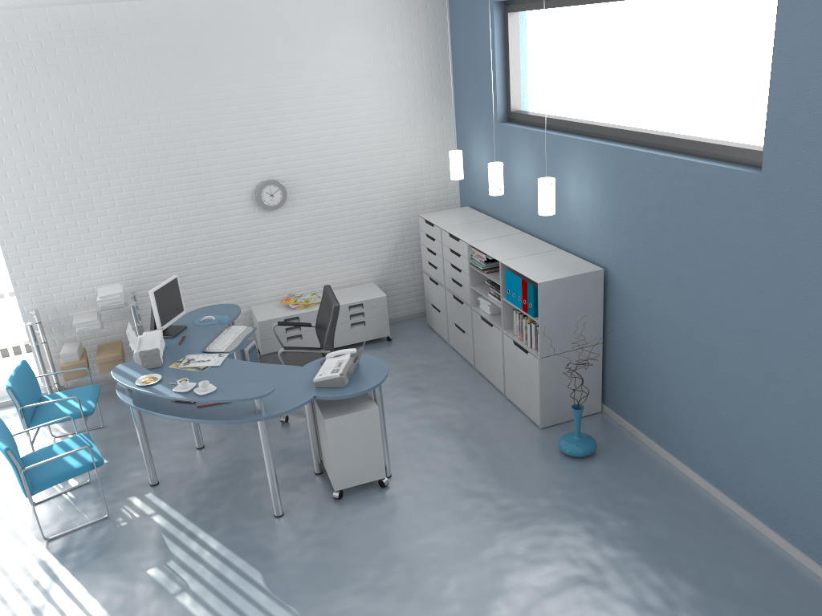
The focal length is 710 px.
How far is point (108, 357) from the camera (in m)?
6.18
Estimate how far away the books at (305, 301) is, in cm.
672.2
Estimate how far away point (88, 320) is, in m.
6.10
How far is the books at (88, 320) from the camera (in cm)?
612.3
